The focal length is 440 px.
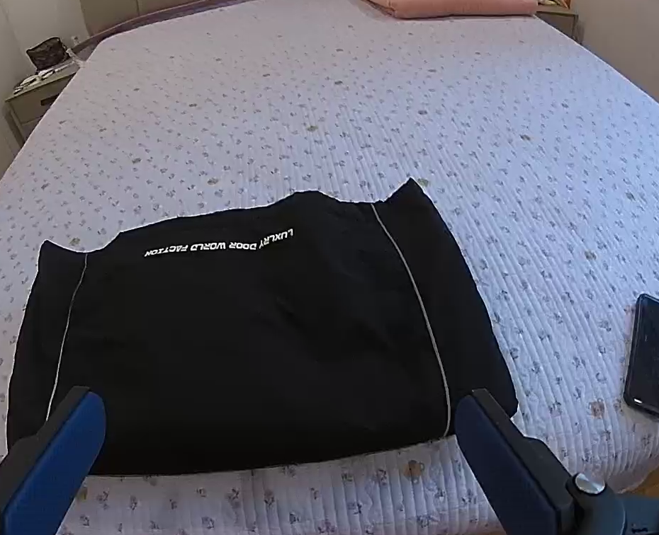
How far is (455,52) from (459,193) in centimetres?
66.1

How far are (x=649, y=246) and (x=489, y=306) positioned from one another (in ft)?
1.13

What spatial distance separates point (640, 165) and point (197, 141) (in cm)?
93.2

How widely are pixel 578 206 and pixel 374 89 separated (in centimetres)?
52.8

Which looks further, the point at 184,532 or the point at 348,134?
the point at 348,134

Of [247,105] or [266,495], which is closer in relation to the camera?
[266,495]

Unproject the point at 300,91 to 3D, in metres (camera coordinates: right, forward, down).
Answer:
(-0.059, 0.950, -0.406)

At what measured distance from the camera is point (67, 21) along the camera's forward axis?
1.70 metres

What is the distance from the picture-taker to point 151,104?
984mm

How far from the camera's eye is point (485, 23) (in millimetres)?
1296

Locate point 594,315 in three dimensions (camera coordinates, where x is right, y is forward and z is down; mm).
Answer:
(361, 511, 63)

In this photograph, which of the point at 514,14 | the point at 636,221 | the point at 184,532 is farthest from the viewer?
the point at 514,14

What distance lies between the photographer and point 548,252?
58.7 centimetres

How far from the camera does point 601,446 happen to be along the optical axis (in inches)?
15.46

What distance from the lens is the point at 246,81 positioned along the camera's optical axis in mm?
1017

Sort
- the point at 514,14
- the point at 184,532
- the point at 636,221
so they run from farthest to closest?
the point at 514,14
the point at 636,221
the point at 184,532

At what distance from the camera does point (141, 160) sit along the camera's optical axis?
0.81 metres

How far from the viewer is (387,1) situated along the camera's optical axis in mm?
1223

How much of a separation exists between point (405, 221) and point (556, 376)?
0.27 meters

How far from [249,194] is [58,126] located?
718 millimetres

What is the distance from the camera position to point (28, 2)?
155.3cm

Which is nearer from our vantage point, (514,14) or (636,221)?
(636,221)

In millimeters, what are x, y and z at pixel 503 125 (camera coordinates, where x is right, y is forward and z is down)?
(365, 821, -290)
